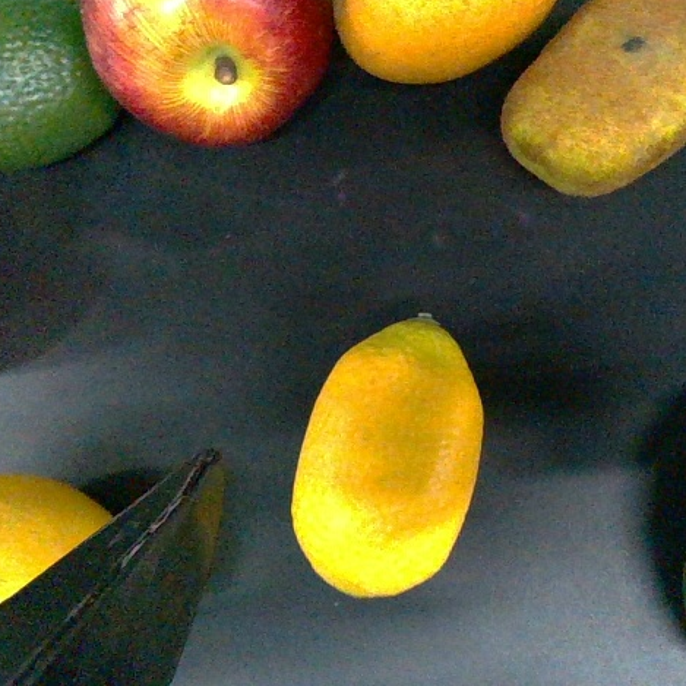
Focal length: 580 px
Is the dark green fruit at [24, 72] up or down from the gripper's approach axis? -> up
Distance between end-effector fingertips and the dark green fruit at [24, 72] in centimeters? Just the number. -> 20.7
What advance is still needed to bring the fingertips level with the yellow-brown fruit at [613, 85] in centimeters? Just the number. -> 11.4
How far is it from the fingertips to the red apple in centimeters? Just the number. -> 15.2
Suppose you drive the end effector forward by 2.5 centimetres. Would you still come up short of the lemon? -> yes
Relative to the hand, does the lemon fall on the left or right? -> left
